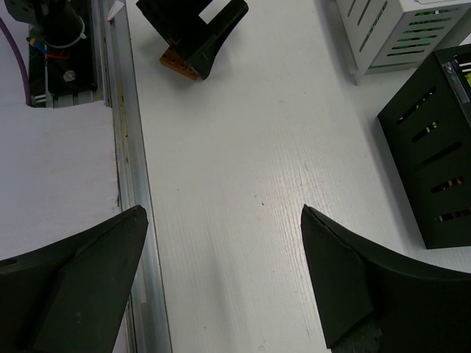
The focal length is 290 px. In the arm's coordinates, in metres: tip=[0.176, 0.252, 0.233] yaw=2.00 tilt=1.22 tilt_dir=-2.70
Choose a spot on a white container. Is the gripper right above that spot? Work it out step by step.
White container: at (393, 33)
Where the gripper would land: (233, 251)
Offset right in the picture ≈ 0.182 m
Offset up in the picture ≈ 0.234 m
Picture right, in the arm's axes = (cos(yaw), sin(yaw)) = (cos(2.00), sin(2.00)) = (-0.416, 0.909)
Picture up, in the arm's axes = (-sin(yaw), cos(yaw)) = (-0.909, -0.416)
Move = offset right × picture right + offset up × picture up = 0.182 × (-0.416, 0.909) + 0.234 × (-0.909, -0.416) = (-0.288, 0.068) m
Target = tip + move = (0.176, 0.252) + (-0.288, 0.068) = (-0.112, 0.320) m
Length of the move = √((-0.288)² + 0.068²) = 0.296 m
Lined up (within 0.02 m)? 0.296 ≥ 0.02, so no
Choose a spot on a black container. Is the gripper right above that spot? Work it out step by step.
Black container: at (425, 120)
Where the gripper would land: (233, 251)
Offset right in the picture ≈ 0.208 m
Offset up in the picture ≈ 0.131 m
Picture right, in the arm's axes = (cos(yaw), sin(yaw)) = (cos(2.00), sin(2.00)) = (-0.416, 0.909)
Picture up, in the arm's axes = (-sin(yaw), cos(yaw)) = (-0.909, -0.416)
Move = offset right × picture right + offset up × picture up = 0.208 × (-0.416, 0.909) + 0.131 × (-0.909, -0.416) = (-0.206, 0.135) m
Target = tip + move = (0.176, 0.252) + (-0.206, 0.135) = (-0.030, 0.387) m
Length of the move = √((-0.206)² + 0.135²) = 0.246 m
Lined up (within 0.02 m)? 0.246 ≥ 0.02, so no
